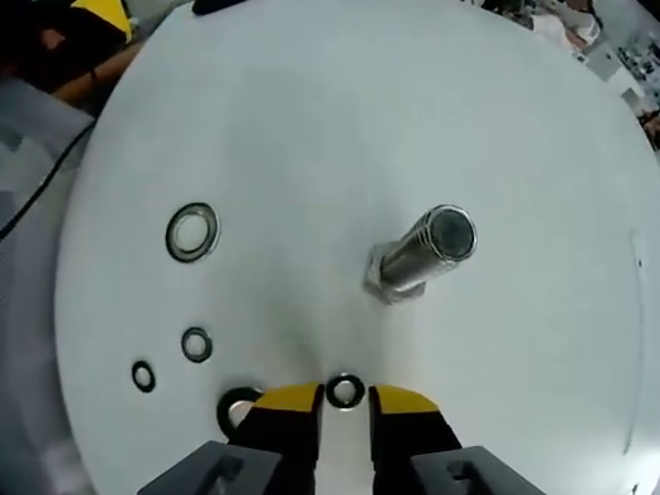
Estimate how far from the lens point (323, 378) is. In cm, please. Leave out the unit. 11.7
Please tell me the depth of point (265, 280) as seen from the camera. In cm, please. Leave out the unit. 12.9
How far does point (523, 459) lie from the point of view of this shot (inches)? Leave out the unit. 3.9
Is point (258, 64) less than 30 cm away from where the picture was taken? Yes.
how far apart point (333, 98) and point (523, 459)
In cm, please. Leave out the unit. 28.4
